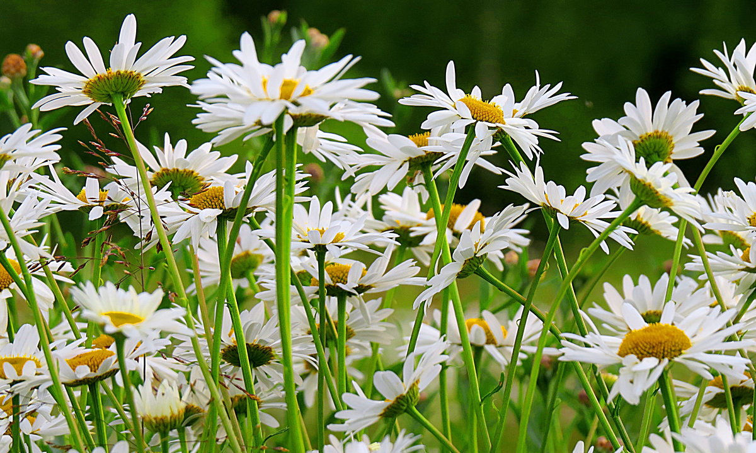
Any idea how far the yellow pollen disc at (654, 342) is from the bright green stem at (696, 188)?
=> It's about 80 millimeters.
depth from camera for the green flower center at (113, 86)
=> The camera is 351 millimeters from the green flower center at (113, 86).
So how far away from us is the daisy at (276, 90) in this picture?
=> Its depth is about 295 millimeters.
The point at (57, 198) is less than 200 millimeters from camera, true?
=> No.
